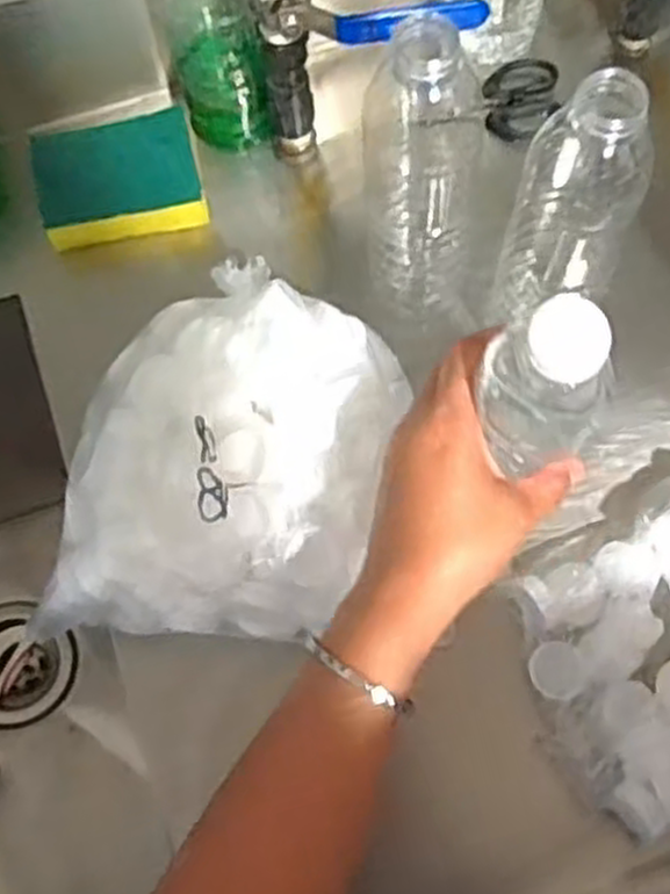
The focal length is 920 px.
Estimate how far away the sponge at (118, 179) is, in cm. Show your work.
Edges: (36, 196), (197, 164)
Real size ≈ 10.4 cm
Size in the image = sqrt((197 - 36)^2 + (196 - 164)^2) = 164 px
Depth = focal length * real size / size in the image = 920 * 10.4 / 164 = 58.3 cm
